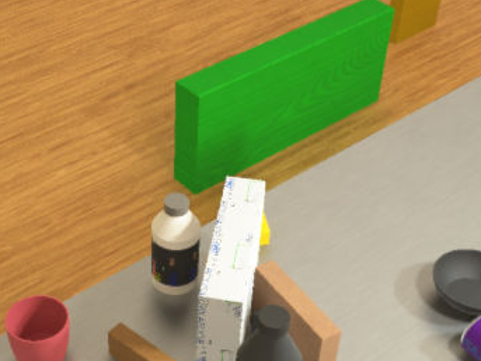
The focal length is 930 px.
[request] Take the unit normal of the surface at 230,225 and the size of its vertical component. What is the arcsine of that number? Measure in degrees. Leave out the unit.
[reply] 90
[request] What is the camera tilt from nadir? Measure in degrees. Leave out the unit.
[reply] 51
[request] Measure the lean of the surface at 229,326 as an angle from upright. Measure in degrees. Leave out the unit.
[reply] 0
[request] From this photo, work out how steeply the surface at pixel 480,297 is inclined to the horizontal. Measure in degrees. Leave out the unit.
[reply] 0
